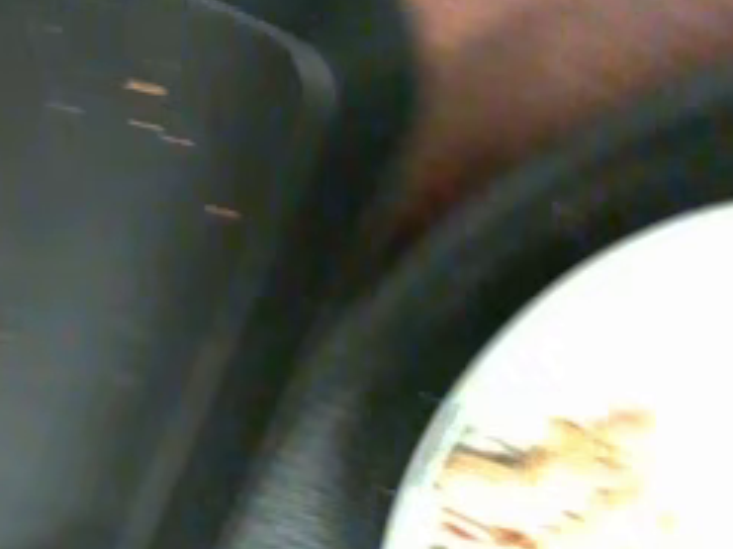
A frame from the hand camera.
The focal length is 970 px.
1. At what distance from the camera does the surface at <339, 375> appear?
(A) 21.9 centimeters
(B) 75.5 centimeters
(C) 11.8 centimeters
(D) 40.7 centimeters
(A) 21.9 centimeters
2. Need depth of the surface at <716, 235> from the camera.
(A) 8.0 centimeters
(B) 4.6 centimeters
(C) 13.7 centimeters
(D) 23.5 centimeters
(D) 23.5 centimeters
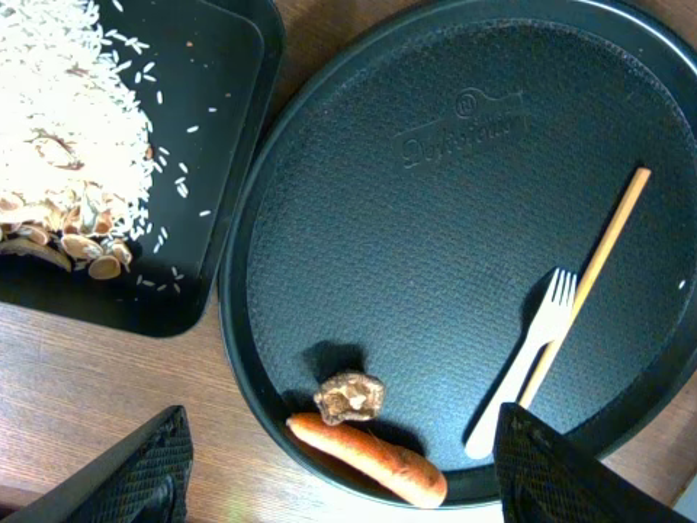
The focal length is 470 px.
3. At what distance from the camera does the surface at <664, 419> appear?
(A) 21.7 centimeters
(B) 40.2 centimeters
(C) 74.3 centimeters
(B) 40.2 centimeters
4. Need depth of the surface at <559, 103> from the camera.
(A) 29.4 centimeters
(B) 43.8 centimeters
(A) 29.4 centimeters
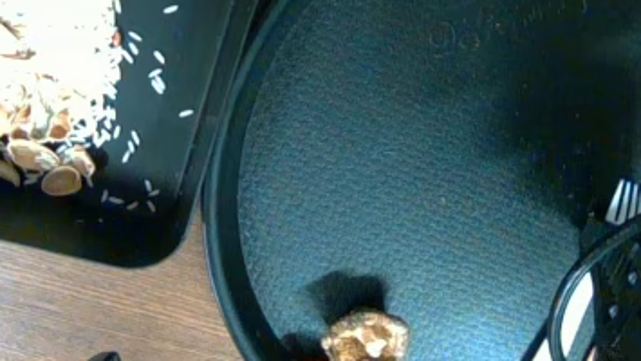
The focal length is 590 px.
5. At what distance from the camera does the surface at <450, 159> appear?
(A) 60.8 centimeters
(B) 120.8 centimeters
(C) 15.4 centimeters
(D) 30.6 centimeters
(D) 30.6 centimeters
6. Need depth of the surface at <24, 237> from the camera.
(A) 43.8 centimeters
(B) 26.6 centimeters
(B) 26.6 centimeters
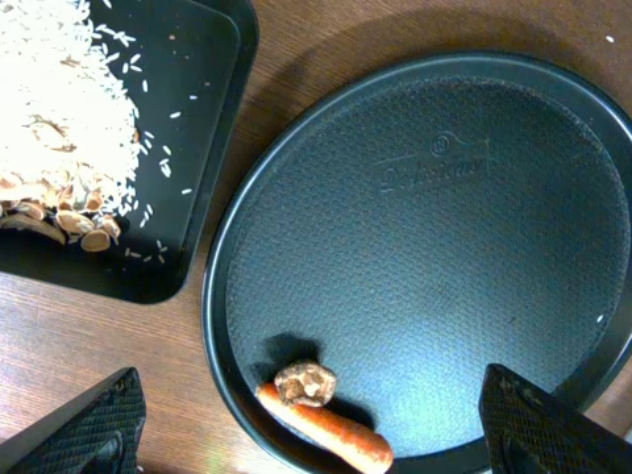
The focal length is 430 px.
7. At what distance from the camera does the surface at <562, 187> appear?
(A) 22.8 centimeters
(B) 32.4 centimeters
(B) 32.4 centimeters
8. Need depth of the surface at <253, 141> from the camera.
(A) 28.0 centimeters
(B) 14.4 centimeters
(A) 28.0 centimeters
